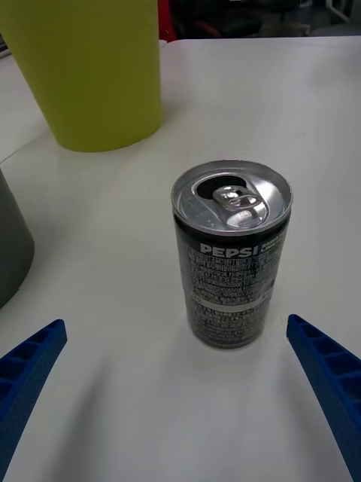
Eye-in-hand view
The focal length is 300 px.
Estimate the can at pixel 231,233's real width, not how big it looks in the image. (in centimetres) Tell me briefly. A grasp on the can at pixel 231,233 requires a jaw opening of about 4.6cm.
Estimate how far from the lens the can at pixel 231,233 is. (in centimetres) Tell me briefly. The can at pixel 231,233 lies at roughly 11.5cm from the camera.
